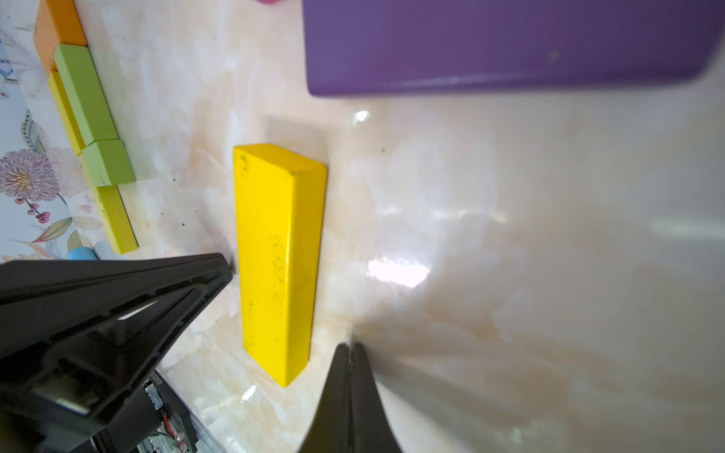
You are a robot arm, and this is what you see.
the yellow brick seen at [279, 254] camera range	0.080 m.
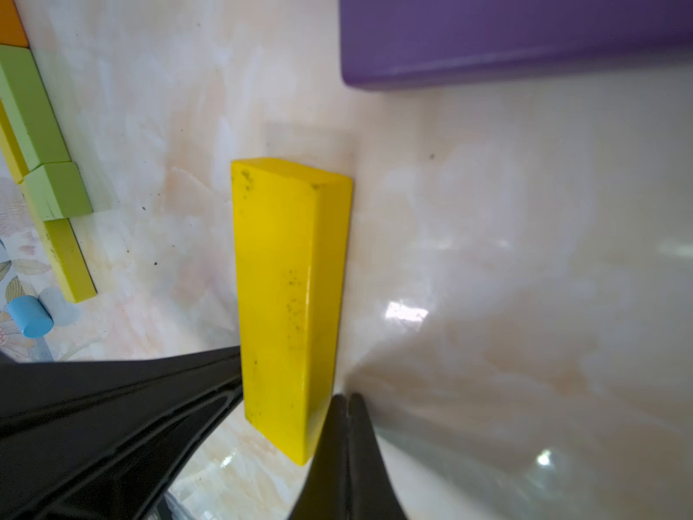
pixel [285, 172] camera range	0.070 m.
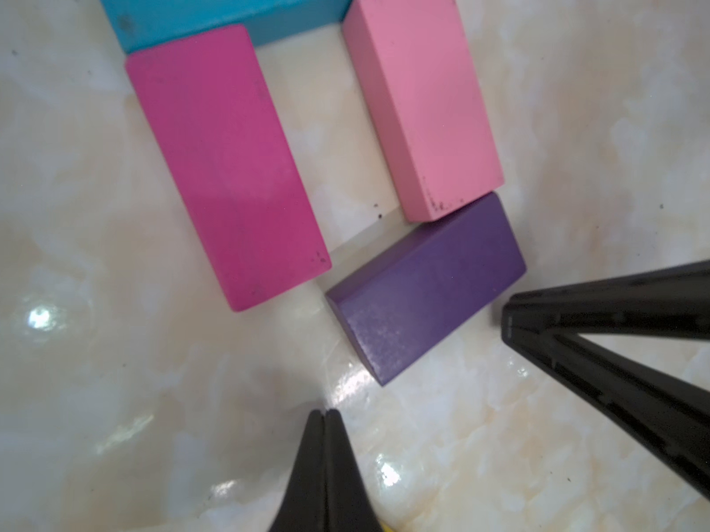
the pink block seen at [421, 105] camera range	0.084 m.
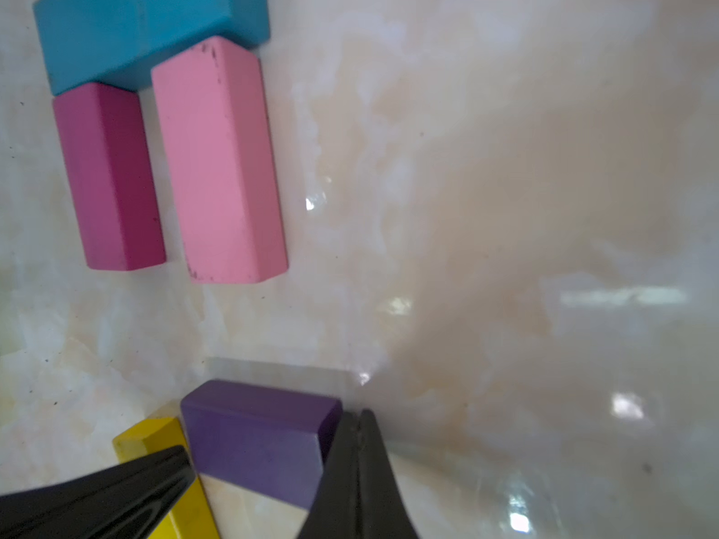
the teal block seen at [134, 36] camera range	0.088 m.
